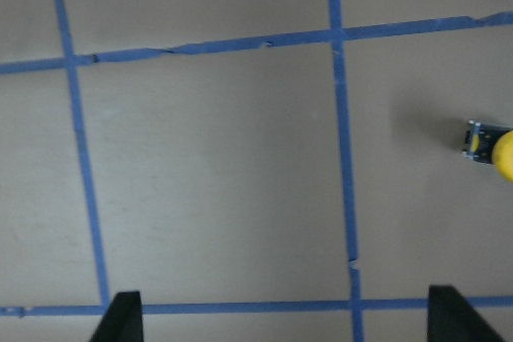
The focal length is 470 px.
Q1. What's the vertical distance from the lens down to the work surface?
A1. 40.7cm

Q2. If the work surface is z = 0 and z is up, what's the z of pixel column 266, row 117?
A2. 0.0cm

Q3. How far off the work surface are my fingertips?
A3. 25.7cm

